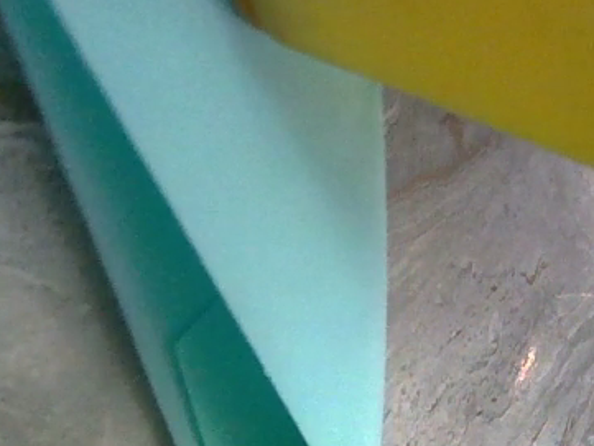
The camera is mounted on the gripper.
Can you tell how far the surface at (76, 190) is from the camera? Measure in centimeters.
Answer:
5.7 cm
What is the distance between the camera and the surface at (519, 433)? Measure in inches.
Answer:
5.9 in
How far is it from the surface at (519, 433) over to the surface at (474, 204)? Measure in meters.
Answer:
0.068 m
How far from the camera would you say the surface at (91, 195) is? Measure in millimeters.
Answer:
58 mm
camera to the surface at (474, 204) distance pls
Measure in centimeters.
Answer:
11.8 cm
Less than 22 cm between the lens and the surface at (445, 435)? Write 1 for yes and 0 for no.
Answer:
1
